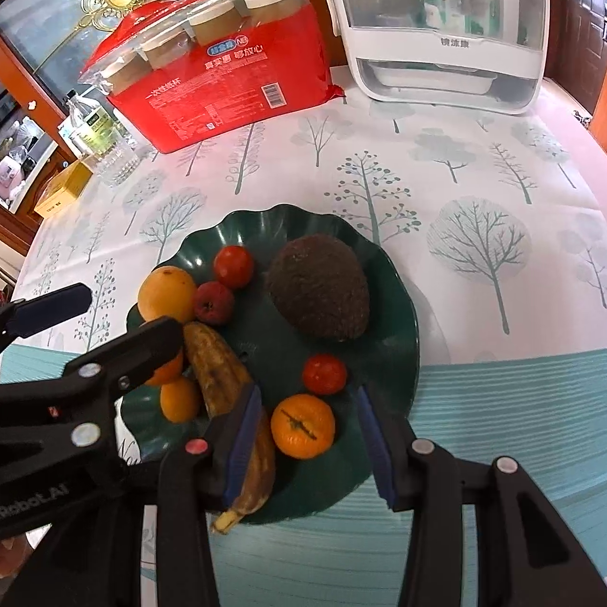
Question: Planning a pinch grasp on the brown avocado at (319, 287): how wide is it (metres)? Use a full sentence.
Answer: The true width of the brown avocado at (319, 287) is 0.058 m.

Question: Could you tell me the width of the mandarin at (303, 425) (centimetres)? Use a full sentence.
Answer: The span of the mandarin at (303, 425) from edge to edge is 3.8 cm.

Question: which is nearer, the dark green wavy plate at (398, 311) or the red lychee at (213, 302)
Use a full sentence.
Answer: From the camera's viewpoint, the closer of the dark green wavy plate at (398, 311) and the red lychee at (213, 302) is the dark green wavy plate.

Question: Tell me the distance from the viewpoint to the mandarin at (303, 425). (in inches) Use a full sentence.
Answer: The mandarin at (303, 425) has a depth from the camera of 6.1 in.

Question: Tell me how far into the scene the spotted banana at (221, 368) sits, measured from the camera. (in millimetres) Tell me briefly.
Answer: The depth of the spotted banana at (221, 368) is 178 mm.

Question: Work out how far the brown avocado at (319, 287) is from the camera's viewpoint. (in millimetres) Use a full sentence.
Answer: From the lens, the brown avocado at (319, 287) is about 166 mm away.

